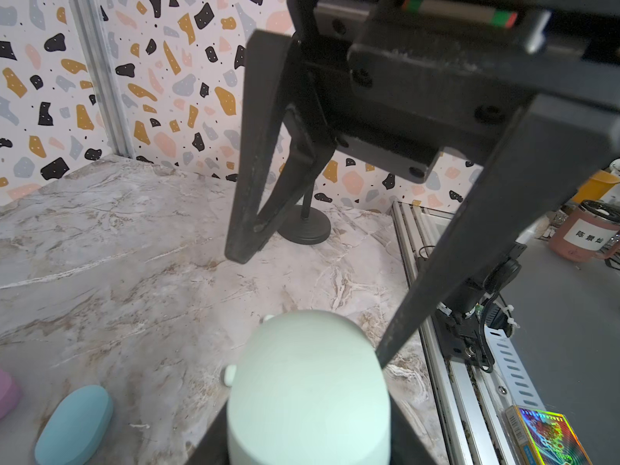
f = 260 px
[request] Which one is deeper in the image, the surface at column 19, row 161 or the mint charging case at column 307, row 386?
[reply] The surface at column 19, row 161.
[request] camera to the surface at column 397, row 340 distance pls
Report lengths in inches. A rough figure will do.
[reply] 3 in.
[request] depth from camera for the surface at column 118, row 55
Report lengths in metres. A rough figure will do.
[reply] 0.59 m.
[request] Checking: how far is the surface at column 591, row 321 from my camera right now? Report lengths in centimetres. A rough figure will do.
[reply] 46 cm.
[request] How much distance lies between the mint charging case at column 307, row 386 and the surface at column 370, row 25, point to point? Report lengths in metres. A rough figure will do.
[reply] 0.10 m.
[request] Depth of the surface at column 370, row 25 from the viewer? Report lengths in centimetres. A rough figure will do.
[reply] 8 cm.
